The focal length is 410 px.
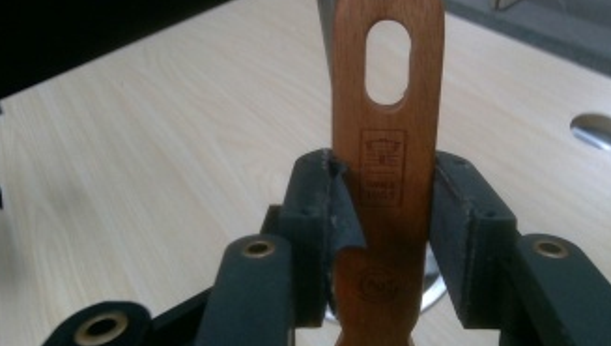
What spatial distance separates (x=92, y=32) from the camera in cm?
68.0

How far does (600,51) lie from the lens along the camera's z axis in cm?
135.4

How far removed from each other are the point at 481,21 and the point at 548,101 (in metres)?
1.405

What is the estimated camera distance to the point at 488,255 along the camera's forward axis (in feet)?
0.234

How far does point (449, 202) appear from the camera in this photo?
3.21 inches

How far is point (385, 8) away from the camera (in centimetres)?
8.1

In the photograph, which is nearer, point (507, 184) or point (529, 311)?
point (529, 311)

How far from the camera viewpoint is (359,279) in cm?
9.8

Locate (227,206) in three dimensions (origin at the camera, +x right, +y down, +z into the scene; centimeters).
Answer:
(-7.0, 3.0, 37.6)

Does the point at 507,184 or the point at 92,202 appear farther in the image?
the point at 92,202

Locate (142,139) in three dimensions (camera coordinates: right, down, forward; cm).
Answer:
(-17.5, -3.7, 45.7)

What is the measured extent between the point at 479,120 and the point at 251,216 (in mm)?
242

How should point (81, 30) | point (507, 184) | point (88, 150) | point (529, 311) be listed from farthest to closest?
point (81, 30) → point (88, 150) → point (507, 184) → point (529, 311)

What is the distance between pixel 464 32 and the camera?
492mm

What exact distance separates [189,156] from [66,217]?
12.3cm

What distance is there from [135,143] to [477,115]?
0.364 meters

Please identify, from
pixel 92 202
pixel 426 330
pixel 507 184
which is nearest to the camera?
pixel 426 330

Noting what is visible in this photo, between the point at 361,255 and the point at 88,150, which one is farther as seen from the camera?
the point at 88,150

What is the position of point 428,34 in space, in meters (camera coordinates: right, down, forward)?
(0.026, -0.029, 0.082)

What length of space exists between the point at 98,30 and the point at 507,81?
0.631 m

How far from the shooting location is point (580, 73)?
16.14 inches

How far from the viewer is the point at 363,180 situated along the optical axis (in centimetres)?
9.2

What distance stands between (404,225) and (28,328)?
34.8cm
